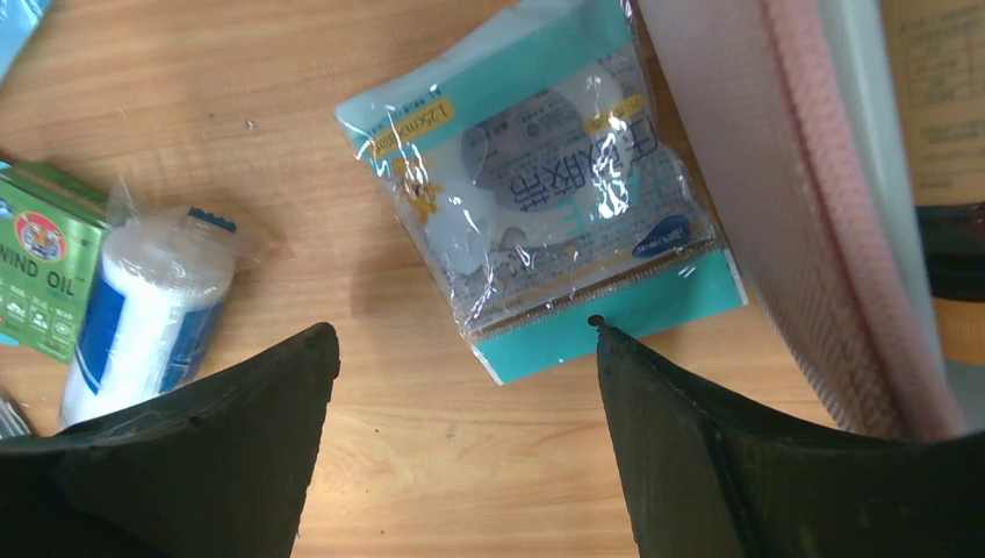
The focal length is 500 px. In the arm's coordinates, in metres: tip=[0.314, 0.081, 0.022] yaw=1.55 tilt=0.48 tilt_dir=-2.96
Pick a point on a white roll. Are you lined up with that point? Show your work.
White roll: at (165, 270)
Spot straight below the gripper: (469, 331)
Gap right in the picture ≈ -0.078 m
Gap up in the picture ≈ 0.026 m
Picture right, in the arm's axes = (cos(yaw), sin(yaw)) = (cos(1.55), sin(1.55)) = (0.021, 1.000)
Picture up, in the arm's axes = (-sin(yaw), cos(yaw)) = (-1.000, 0.021)
Move = gap right × picture right + gap up × picture up = -0.078 × (0.021, 1.000) + 0.026 × (-1.000, 0.021) = (-0.028, -0.077) m
Goal = tip + move = (0.314, 0.081) + (-0.028, -0.077) = (0.286, 0.004) m
Distance to move = √((-0.028)² + (-0.077)²) = 0.082 m
Lined up (within 0.02 m)? 0.082 ≥ 0.02, so no
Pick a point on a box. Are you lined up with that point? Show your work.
Box: at (52, 209)
Spot straight below the gripper: (469, 331)
Gap right in the picture ≈ -0.116 m
Gap up in the picture ≈ 0.040 m
Picture right, in the arm's axes = (cos(yaw), sin(yaw)) = (cos(1.55), sin(1.55)) = (0.021, 1.000)
Picture up, in the arm's axes = (-sin(yaw), cos(yaw)) = (-1.000, 0.021)
Move = gap right × picture right + gap up × picture up = -0.116 × (0.021, 1.000) + 0.040 × (-1.000, 0.021) = (-0.042, -0.115) m
Goal = tip + move = (0.314, 0.081) + (-0.042, -0.115) = (0.272, -0.034) m
Distance to move = √((-0.042)² + (-0.115)²) = 0.122 m
Lined up (within 0.02 m)? 0.122 ≥ 0.02, so no
